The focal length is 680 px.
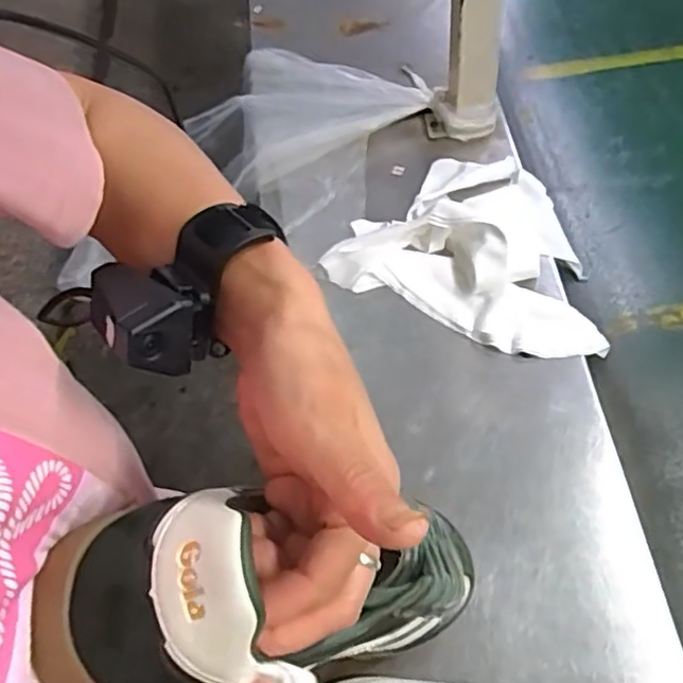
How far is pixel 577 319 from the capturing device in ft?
1.932

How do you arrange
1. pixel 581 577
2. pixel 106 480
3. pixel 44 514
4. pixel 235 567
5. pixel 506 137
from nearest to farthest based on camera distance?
pixel 235 567 < pixel 44 514 < pixel 106 480 < pixel 581 577 < pixel 506 137

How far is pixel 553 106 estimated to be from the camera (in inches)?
30.71

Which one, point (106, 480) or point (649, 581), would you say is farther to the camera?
point (649, 581)

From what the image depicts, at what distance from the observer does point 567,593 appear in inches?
19.15

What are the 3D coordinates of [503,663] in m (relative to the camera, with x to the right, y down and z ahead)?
(0.111, 0.221, 0.470)

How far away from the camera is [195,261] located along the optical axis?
313mm

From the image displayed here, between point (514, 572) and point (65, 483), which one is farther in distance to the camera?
point (514, 572)

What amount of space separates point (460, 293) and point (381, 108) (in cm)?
23.5

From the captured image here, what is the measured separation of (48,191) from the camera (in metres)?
0.307

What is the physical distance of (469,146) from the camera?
71.6cm

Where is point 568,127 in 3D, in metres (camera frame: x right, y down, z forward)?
(0.259, -0.243, 0.757)

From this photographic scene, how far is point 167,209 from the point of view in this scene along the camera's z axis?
33.1 cm

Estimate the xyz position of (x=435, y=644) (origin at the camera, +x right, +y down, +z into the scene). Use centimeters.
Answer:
(6.6, 21.2, 48.1)

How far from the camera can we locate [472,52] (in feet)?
2.095

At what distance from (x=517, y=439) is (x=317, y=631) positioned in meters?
0.327

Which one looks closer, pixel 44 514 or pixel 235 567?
pixel 235 567

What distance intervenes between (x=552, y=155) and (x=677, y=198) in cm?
13.7

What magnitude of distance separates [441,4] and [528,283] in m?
0.443

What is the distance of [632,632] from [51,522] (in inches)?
15.45

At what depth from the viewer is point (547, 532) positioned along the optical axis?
509 millimetres

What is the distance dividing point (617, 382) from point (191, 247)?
16.72 inches

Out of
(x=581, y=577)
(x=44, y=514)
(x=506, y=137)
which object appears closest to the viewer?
(x=44, y=514)
